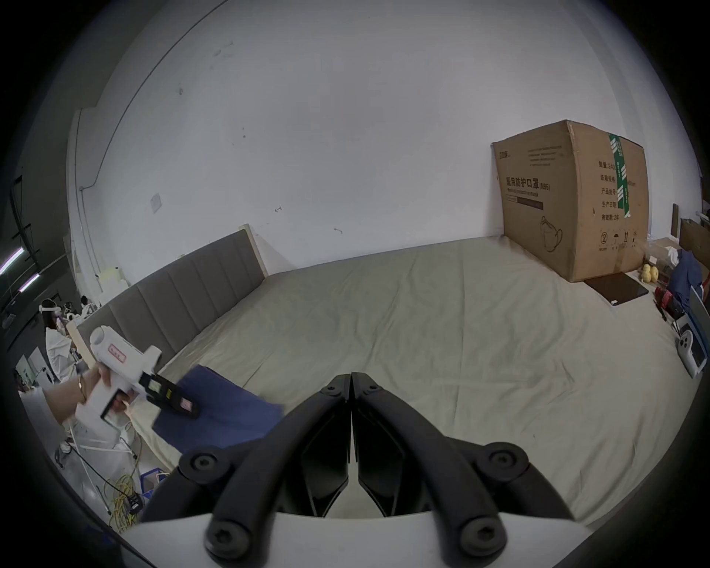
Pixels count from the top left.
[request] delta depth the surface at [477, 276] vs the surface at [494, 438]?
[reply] Roughly 41.9 cm
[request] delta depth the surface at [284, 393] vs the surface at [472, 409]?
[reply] Roughly 13.4 cm
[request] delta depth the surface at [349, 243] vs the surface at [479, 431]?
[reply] Roughly 93.5 cm
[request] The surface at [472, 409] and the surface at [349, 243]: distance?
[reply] Roughly 102.1 cm
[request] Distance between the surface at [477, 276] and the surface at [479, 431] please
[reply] Roughly 52.0 cm
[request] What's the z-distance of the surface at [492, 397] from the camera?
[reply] Roughly 27.1 cm
